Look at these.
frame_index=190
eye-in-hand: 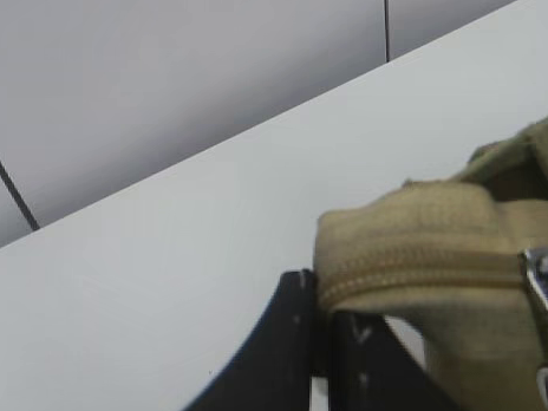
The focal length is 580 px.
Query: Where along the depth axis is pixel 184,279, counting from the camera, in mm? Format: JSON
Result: {"value_mm": 409}
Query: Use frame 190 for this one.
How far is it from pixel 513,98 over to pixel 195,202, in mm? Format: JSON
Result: {"value_mm": 278}
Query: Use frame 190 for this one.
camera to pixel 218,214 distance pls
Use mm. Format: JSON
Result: {"value_mm": 449}
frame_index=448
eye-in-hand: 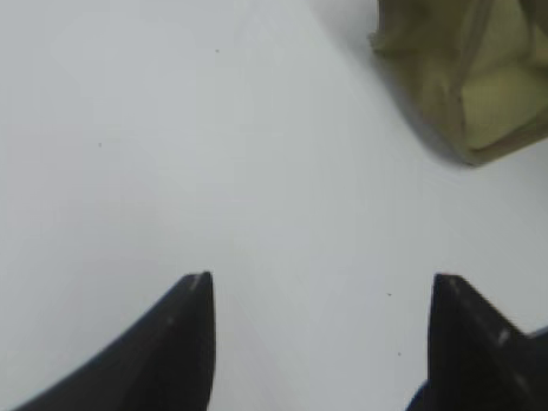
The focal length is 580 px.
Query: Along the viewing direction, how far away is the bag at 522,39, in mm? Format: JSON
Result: {"value_mm": 360}
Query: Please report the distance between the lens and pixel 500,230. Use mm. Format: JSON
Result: {"value_mm": 388}
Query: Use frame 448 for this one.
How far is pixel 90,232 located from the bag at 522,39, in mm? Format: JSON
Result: {"value_mm": 318}
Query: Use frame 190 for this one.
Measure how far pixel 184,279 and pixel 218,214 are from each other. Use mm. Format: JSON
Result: {"value_mm": 62}
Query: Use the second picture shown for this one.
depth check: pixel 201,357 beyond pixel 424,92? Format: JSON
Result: {"value": false}
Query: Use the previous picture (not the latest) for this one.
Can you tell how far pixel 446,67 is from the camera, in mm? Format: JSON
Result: {"value_mm": 528}
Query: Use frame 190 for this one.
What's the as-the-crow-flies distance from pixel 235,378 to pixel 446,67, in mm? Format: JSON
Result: {"value_mm": 500}
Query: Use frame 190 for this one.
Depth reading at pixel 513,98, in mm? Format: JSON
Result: {"value_mm": 476}
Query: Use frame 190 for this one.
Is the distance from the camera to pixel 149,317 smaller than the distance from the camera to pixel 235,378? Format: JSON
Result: {"value": false}
